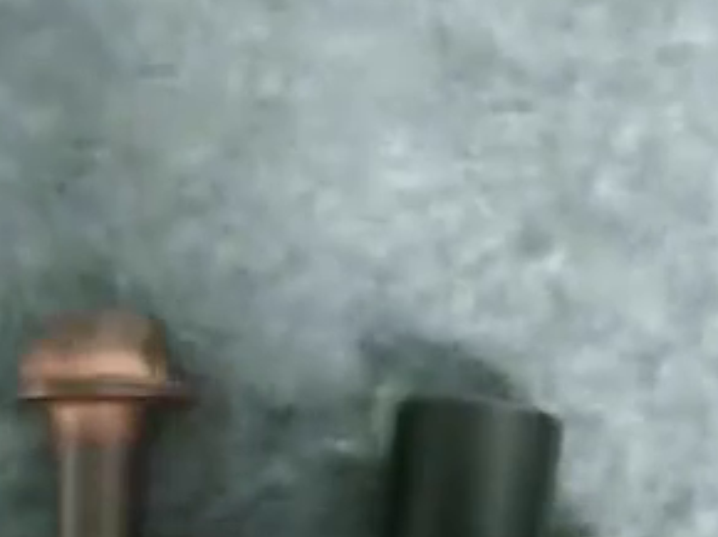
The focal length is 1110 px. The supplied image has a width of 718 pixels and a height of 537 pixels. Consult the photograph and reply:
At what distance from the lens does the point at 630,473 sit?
0.12m

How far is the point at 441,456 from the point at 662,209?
0.04m

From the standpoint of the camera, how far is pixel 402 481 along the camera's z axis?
0.11 metres

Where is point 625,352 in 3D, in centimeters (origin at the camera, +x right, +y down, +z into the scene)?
(2.9, 0.9, 12.5)

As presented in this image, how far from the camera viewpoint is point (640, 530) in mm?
119

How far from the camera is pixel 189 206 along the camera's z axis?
129 millimetres

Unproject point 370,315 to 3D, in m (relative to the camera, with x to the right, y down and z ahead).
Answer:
(0.001, 0.005, 0.125)

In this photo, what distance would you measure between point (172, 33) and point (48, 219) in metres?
0.03

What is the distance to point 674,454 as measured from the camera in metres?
0.12

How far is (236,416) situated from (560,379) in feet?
0.12

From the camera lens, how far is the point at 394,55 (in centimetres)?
13.4

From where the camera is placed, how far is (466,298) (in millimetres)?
126

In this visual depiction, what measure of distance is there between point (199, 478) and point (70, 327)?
0.85 inches

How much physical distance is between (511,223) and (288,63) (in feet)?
0.10

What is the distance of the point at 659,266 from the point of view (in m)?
0.13

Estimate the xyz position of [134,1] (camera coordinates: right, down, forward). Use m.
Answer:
(-0.027, -0.031, 0.135)

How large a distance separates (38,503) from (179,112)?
48 millimetres

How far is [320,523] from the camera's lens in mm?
119
